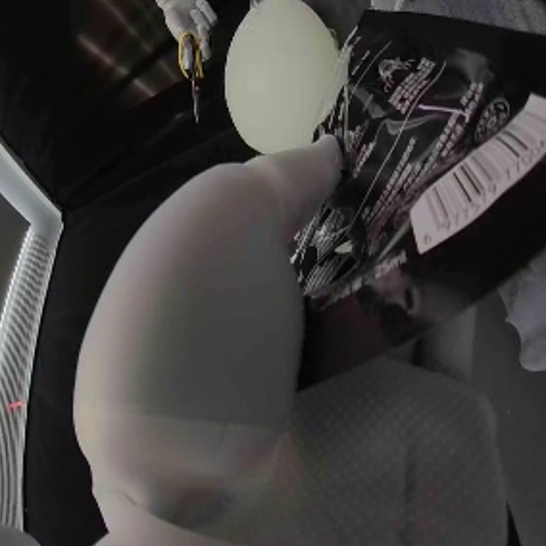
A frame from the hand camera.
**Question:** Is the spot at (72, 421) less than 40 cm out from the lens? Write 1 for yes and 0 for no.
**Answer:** 0

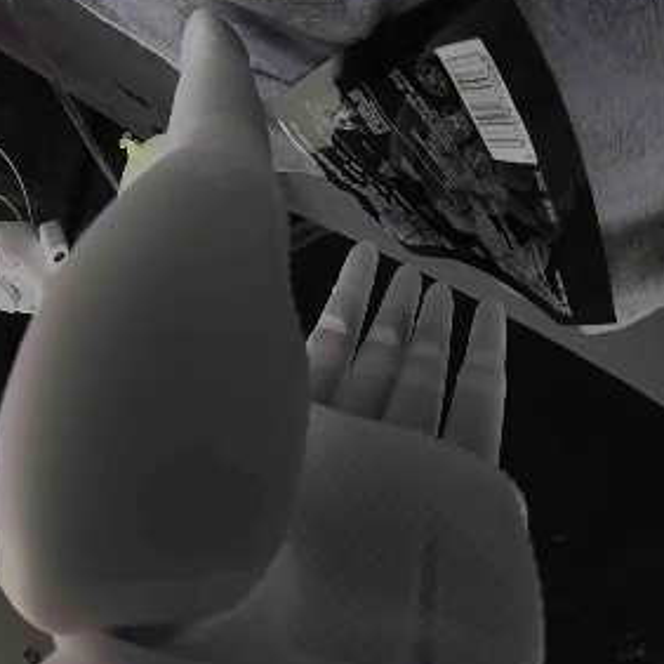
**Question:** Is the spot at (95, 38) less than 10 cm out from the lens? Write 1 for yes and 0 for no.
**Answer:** 0

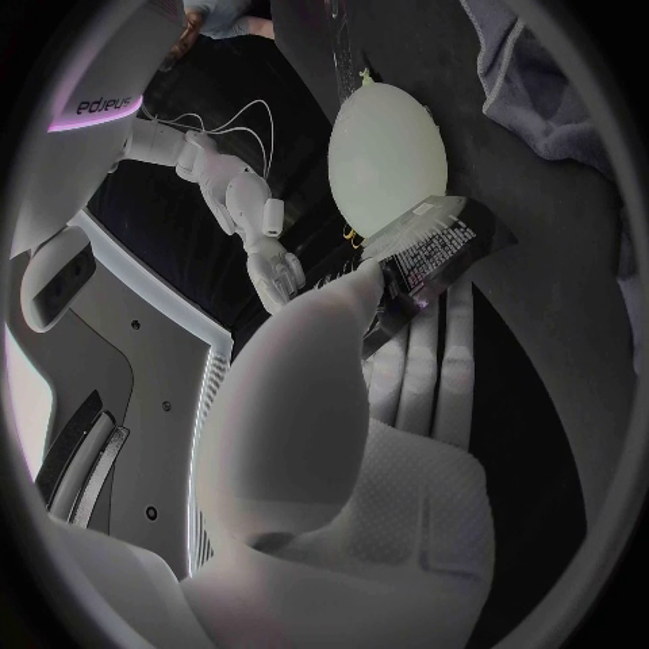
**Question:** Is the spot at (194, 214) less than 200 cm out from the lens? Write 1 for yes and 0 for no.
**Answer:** 1

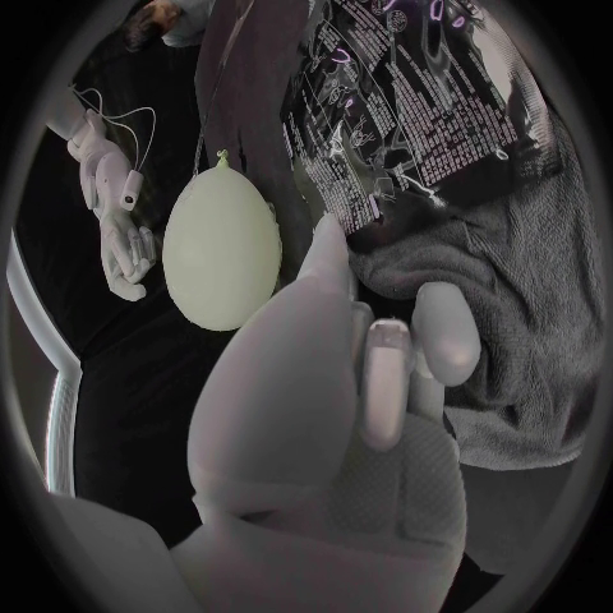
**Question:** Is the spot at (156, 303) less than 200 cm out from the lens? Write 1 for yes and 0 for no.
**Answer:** 1

